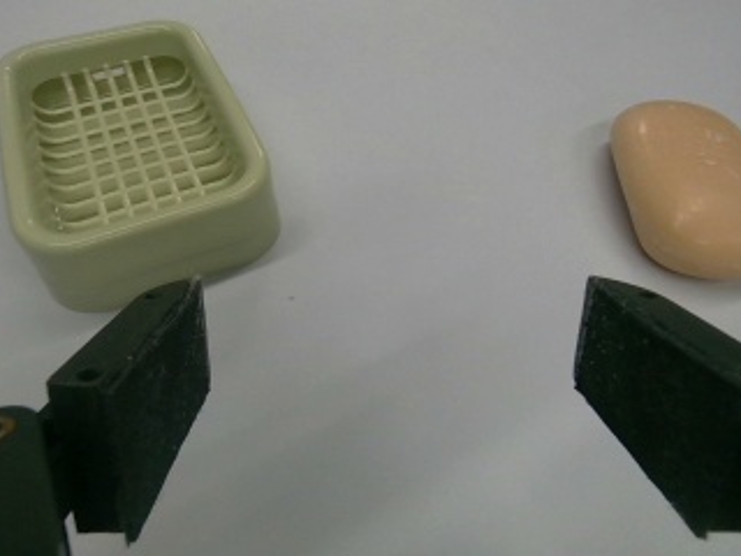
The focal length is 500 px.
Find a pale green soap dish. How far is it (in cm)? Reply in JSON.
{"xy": [107, 98], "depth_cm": 21.6}
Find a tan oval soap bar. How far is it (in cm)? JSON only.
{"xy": [695, 179], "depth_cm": 18.6}
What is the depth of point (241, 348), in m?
0.167
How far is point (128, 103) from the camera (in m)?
0.218
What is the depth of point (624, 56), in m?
0.277
